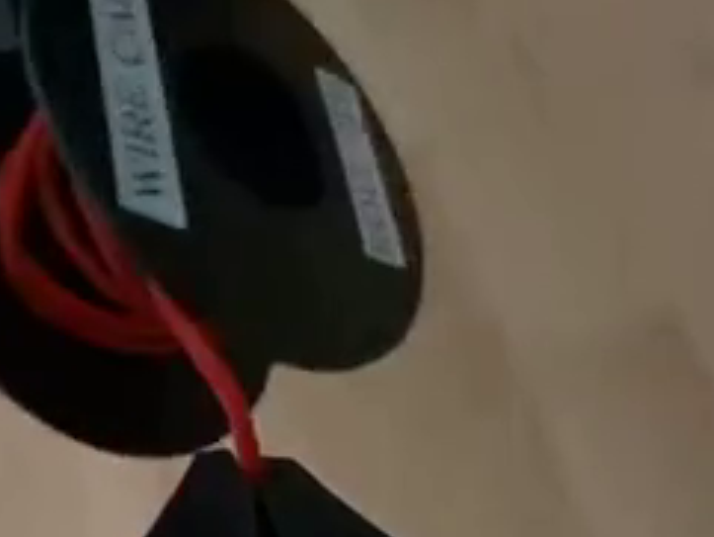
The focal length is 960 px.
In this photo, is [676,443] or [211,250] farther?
[676,443]

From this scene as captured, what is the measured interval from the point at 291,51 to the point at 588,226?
163mm

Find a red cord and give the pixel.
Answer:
[244, 431]

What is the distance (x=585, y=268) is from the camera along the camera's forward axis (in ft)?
0.936

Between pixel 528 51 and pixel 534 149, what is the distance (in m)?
0.035

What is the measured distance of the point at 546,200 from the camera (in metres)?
0.299

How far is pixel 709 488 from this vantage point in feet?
0.810

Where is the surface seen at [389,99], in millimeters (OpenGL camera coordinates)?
(9, 58, -346)

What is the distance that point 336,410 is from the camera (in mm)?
311

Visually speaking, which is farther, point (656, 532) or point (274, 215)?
point (656, 532)

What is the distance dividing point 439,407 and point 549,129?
0.296 feet

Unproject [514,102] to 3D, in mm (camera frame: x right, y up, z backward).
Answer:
(47, 51, -319)

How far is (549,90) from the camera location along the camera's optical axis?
31.3 centimetres

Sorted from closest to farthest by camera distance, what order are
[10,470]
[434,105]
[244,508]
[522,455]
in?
[244,508] → [522,455] → [434,105] → [10,470]

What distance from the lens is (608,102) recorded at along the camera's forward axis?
301 mm

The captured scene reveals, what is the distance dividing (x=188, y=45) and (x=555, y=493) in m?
0.181

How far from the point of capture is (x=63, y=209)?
0.122 metres

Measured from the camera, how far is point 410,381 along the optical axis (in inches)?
11.83
